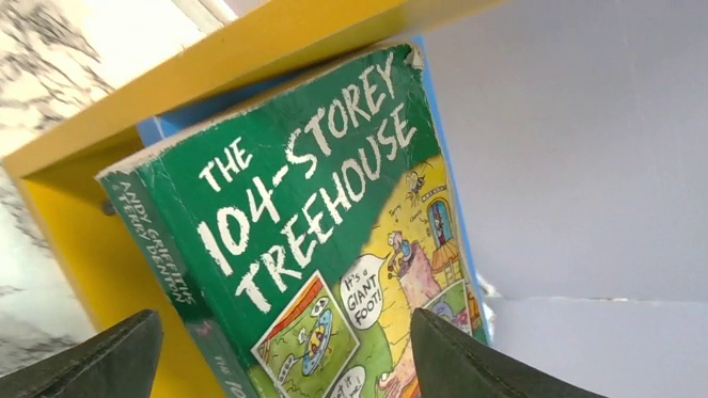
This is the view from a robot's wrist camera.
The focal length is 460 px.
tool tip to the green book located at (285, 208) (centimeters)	3.6
